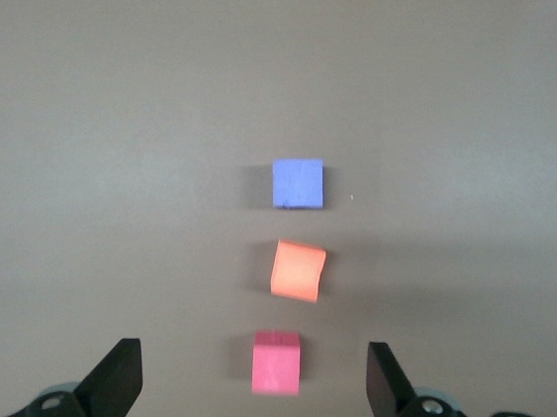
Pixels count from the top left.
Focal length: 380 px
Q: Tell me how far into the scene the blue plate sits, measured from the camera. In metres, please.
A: I can't see the blue plate here.
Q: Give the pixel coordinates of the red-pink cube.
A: (276, 363)
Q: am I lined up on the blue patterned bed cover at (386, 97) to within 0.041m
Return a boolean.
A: No blue patterned bed cover in view, so I can't say.
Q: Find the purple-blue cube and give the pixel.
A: (298, 182)
